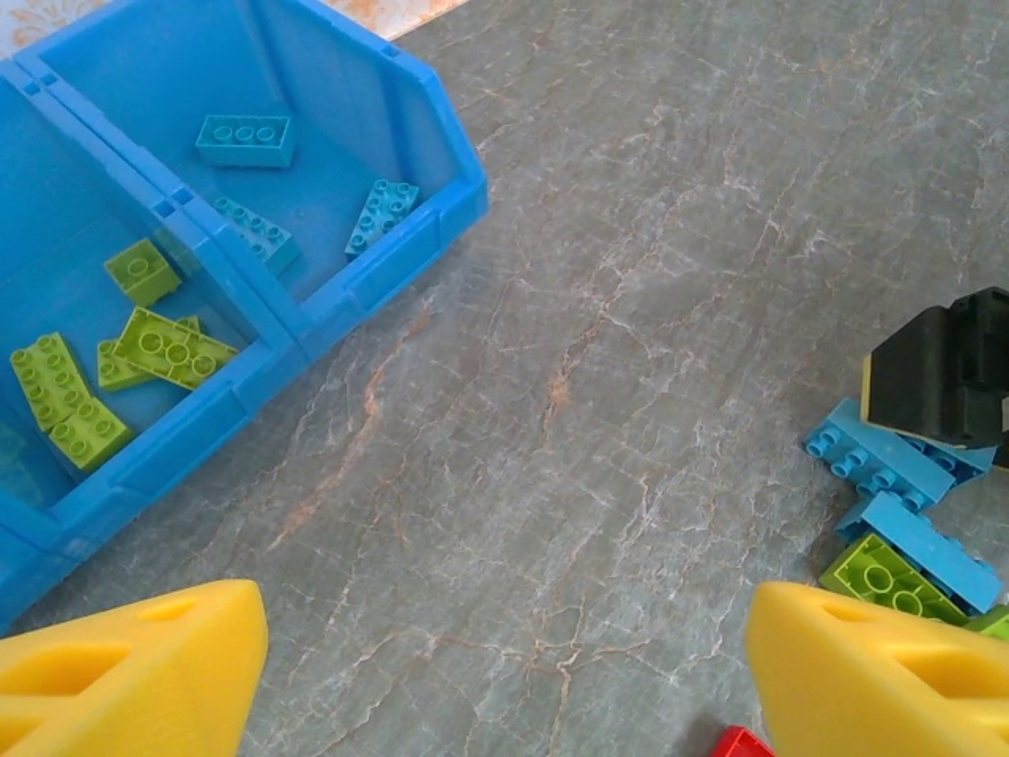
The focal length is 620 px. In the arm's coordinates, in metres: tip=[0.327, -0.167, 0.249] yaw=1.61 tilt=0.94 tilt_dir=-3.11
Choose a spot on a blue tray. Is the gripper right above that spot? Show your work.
Blue tray: pixel (413, 237)
Going straight down, the gripper lands at: (511, 680)
Offset right in the image ~ -0.054 m
Offset up in the image ~ 0.232 m
Image right, in the arm's axes = (cos(yaw), sin(yaw)) = (cos(1.61), sin(1.61)) = (-0.039, 0.999)
Image up, in the arm's axes = (-sin(yaw), cos(yaw)) = (-0.999, -0.039)
Move = offset right * image right + offset up * image up = -0.054 * (-0.039, 0.999) + 0.232 * (-0.999, -0.039) = (-0.230, -0.063) m
New position = tip + move = (0.327, -0.167) + (-0.230, -0.063) = (0.097, -0.230) m
Distance to move = sqrt((-0.230)**2 + (-0.063)**2) = 0.238 m
Lined up (within 0.02 m)? 0.238 >= 0.02, so no
